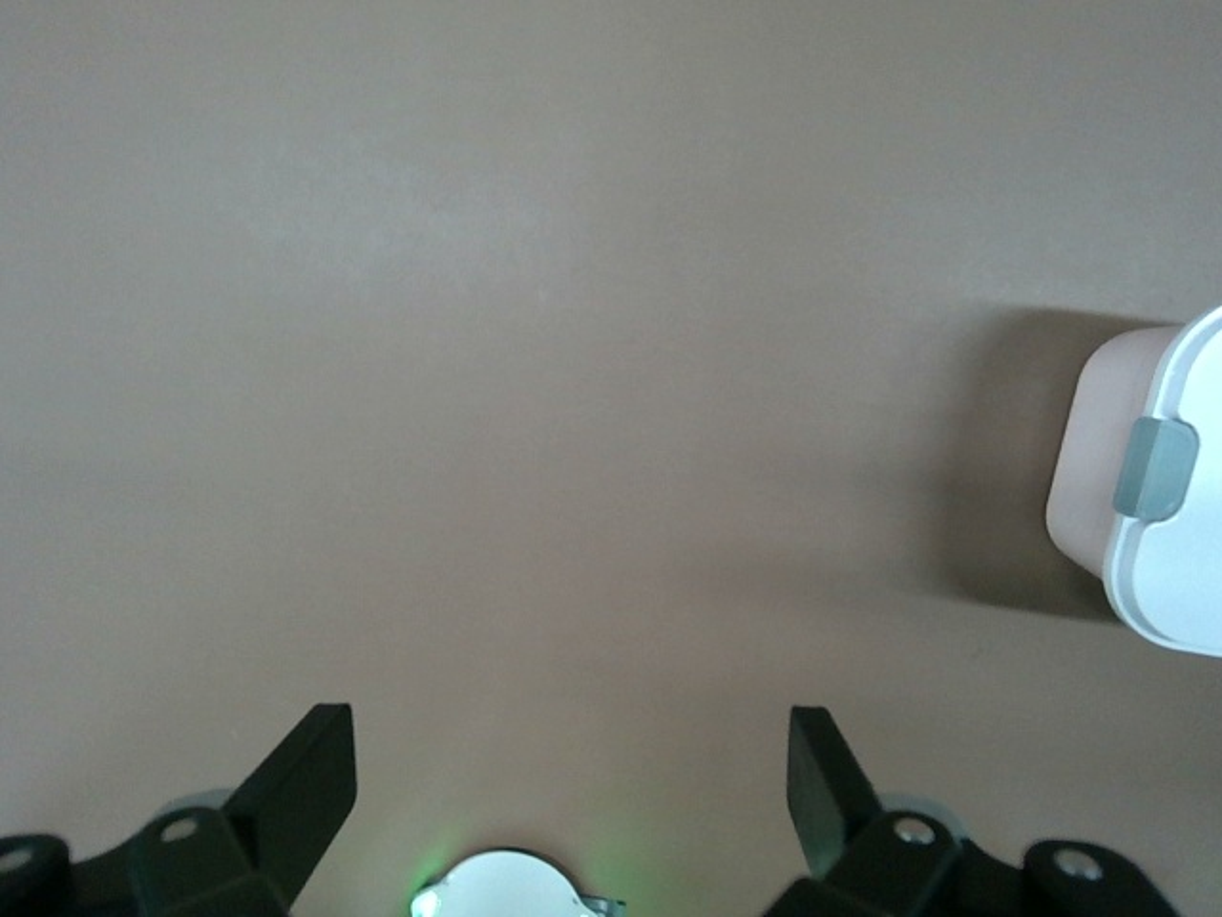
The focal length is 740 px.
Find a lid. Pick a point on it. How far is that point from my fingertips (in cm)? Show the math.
Where the fingertips would meet: pixel (570, 746), depth ≈ 16.4 cm
Lid: pixel (1165, 549), depth ≈ 47.9 cm
Ahead = object depth − fingertip depth = 47.9 − 16.4 = 31.5 cm
Right of the fingertips ≈ 36.9 cm
Down from the fingertips ≈ -0.8 cm
Straight-line distance = √(ahead² + right² + down²) = √(31.5² + 36.9² + (-0.8)²) = 48.5 cm
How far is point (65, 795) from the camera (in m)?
0.721
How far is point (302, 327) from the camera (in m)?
0.630
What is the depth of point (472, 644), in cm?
67.7
